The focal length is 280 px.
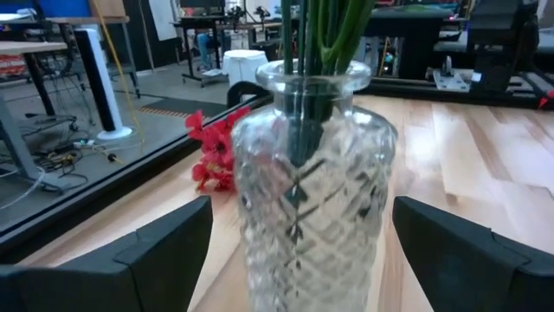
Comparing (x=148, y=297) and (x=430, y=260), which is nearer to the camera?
(x=148, y=297)

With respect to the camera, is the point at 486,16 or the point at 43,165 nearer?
the point at 486,16

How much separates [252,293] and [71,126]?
329.4 centimetres

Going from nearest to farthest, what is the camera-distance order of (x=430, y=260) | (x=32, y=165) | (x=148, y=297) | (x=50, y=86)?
(x=148, y=297), (x=430, y=260), (x=32, y=165), (x=50, y=86)

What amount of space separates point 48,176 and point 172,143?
220.3 cm

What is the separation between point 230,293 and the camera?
16.6 cm

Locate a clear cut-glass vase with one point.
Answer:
[312,199]

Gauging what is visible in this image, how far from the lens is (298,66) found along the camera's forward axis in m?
0.080

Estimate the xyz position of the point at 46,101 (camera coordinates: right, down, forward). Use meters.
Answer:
(-2.357, -0.575, 2.803)

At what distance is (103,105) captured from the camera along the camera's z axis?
251.5cm

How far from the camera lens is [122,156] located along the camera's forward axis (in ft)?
7.264

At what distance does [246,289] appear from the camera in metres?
0.169

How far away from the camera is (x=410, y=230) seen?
0.095m

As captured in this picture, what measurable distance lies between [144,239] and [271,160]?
0.126ft

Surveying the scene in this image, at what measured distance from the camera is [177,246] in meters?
0.077

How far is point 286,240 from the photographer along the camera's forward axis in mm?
88

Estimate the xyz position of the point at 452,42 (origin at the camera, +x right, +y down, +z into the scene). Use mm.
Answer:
(485, -327, 779)

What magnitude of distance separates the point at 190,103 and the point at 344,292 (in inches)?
138.76
